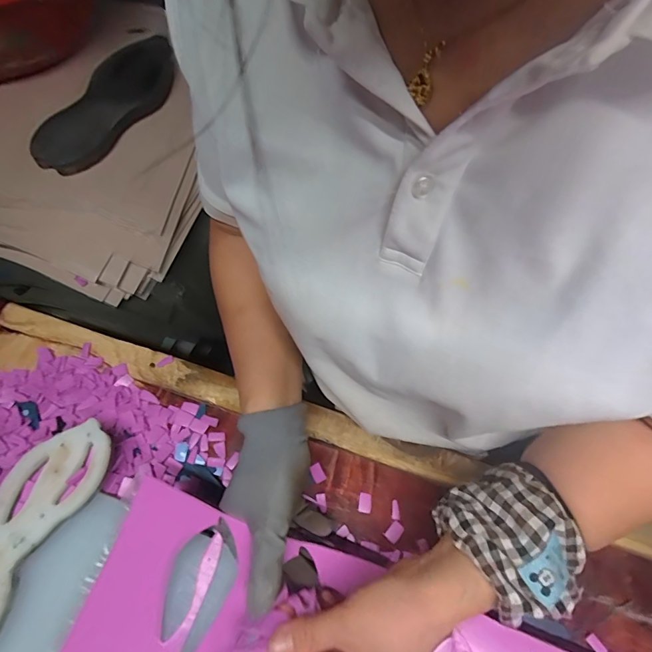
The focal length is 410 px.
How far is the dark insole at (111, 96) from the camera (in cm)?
61.2
